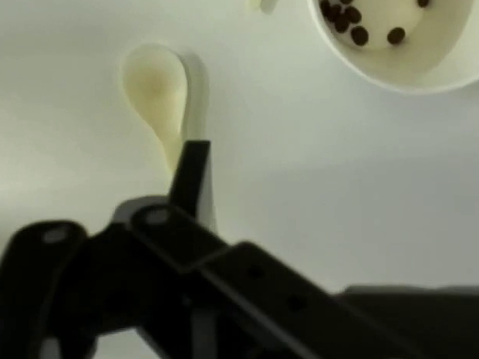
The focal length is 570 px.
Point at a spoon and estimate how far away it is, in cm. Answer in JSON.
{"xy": [153, 71], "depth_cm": 31.9}
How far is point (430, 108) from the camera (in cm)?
32.2
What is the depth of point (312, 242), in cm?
33.1
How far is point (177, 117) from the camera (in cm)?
32.2
